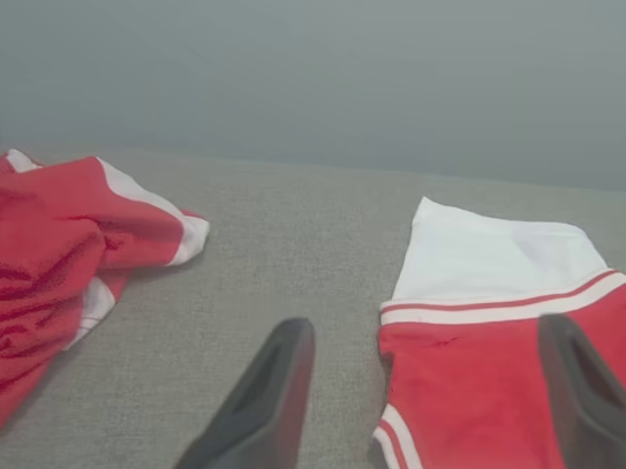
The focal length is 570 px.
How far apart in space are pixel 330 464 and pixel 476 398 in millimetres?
73

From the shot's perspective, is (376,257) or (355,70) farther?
(355,70)

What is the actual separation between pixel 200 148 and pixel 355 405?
555 millimetres

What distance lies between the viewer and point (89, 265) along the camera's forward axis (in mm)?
272

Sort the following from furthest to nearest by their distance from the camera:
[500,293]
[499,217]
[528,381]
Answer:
[499,217], [500,293], [528,381]

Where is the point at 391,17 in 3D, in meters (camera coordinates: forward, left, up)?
(0.651, -0.089, 0.241)

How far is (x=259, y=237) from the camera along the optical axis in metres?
0.35

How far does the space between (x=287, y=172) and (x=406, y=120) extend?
0.34m

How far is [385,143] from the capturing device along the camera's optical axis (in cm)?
74.5

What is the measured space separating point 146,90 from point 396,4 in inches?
11.68

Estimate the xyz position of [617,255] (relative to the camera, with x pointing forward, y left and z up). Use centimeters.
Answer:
(36.4, -21.0, -1.2)

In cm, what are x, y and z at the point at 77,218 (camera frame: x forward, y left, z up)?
(28.1, 10.2, 0.6)

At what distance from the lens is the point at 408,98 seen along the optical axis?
2.322ft

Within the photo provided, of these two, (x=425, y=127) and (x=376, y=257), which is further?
(x=425, y=127)

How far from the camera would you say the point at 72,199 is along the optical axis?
0.29 metres

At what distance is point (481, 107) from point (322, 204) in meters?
0.41

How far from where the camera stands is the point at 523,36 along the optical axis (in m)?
0.66

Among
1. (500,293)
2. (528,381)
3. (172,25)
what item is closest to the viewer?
(528,381)

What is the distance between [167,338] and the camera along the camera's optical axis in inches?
10.75

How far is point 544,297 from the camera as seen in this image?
0.994ft

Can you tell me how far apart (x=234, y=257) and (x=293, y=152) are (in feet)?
1.45

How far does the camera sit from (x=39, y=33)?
0.68 meters
